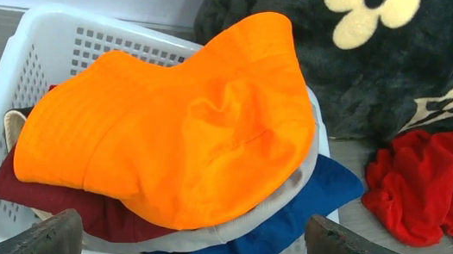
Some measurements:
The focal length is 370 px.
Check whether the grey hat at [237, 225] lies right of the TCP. Yes
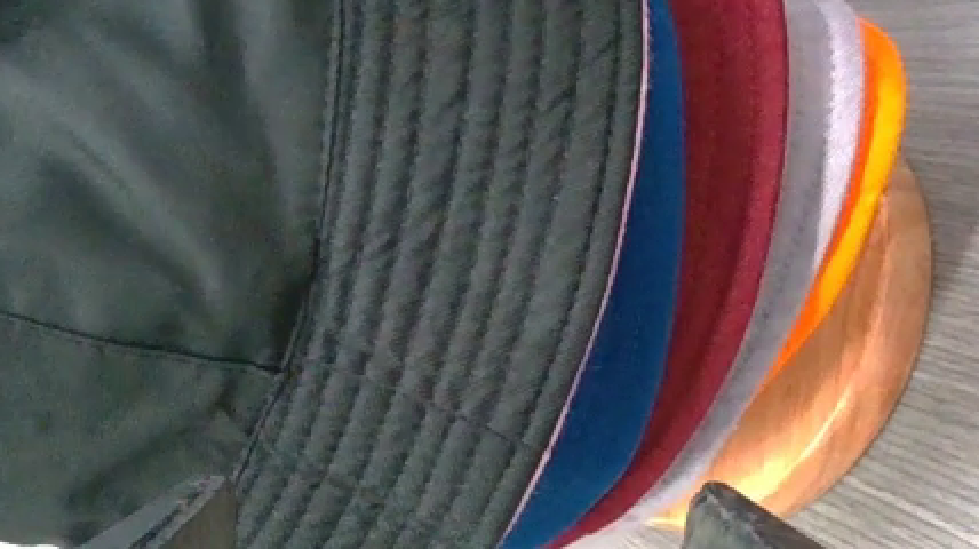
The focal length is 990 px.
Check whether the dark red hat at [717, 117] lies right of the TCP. Yes
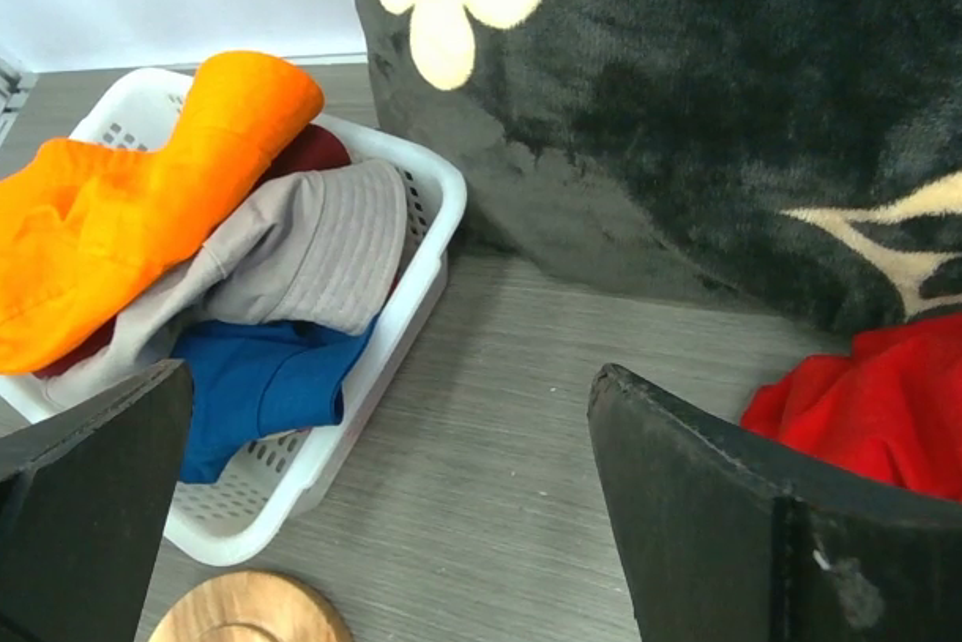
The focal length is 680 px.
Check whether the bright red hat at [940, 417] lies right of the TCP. Yes
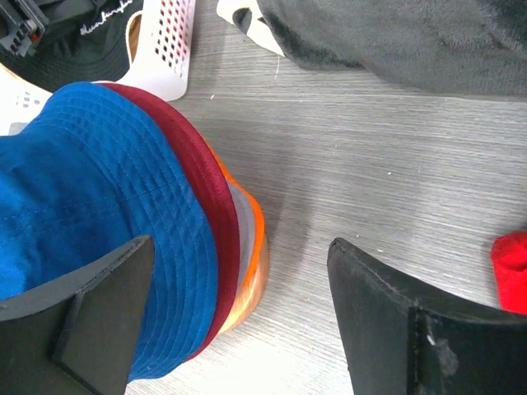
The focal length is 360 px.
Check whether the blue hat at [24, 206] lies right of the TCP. No
